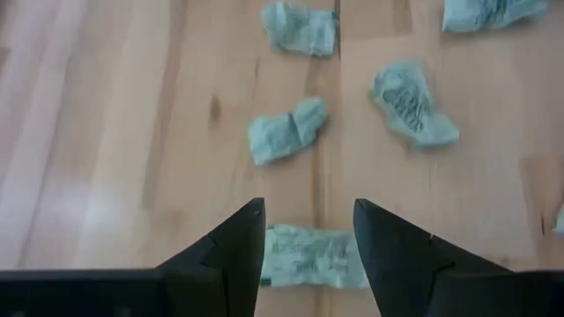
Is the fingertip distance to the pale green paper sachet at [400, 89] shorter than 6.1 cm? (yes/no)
no
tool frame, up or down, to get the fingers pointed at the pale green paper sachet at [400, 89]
up
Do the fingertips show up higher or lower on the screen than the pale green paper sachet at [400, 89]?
lower
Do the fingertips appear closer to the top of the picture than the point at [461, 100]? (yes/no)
no
